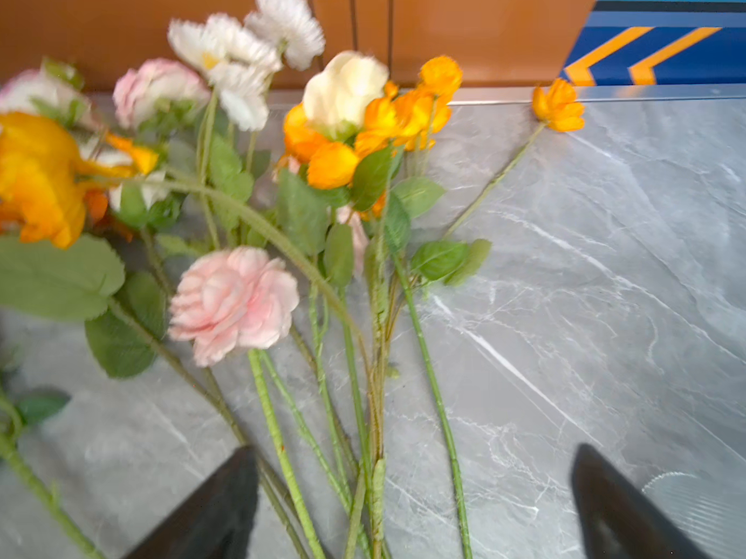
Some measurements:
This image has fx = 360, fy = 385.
how far ahead of the gripper tips is the pink bloom @ (237,297) along its axis
Tell me briefly.
The pink bloom @ (237,297): 13.1 cm.
How far is the thin stem @ (539,129) in front of your fingers, counting only the gripper's forward direction? Tell me briefly.
34.4 cm.
How far would the fingers have to move in a straight line to touch the green leaf @ (49,282)? Tell me briefly.
Around 29.3 cm to the green leaf @ (49,282).
sideways offset the pink bloom @ (237,297) vs gripper
Tell me briefly.
Probably 10.9 cm left.
hmm, the thin stem @ (539,129)... left of my hand or right? Tell me briefly.
Right, as far as I can tell.
